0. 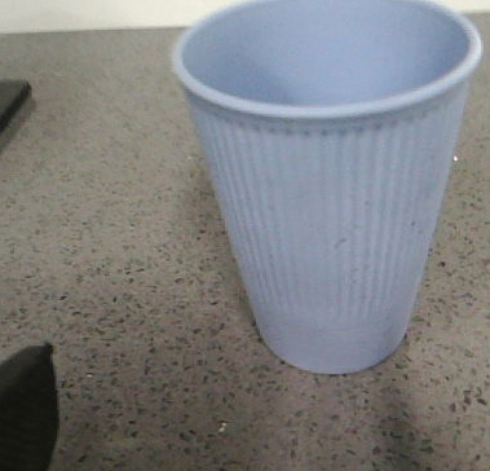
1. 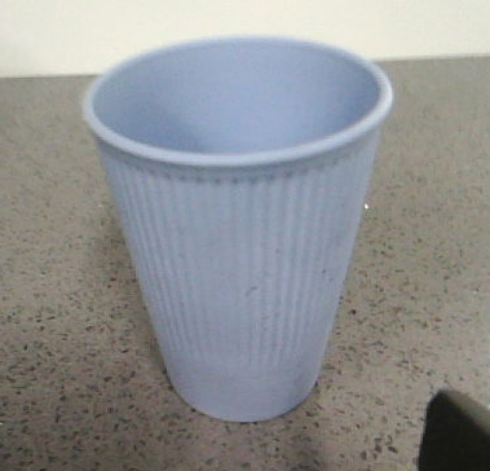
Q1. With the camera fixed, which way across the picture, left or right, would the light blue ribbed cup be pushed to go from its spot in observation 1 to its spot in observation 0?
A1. right

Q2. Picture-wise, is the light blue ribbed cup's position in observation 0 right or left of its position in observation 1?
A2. right

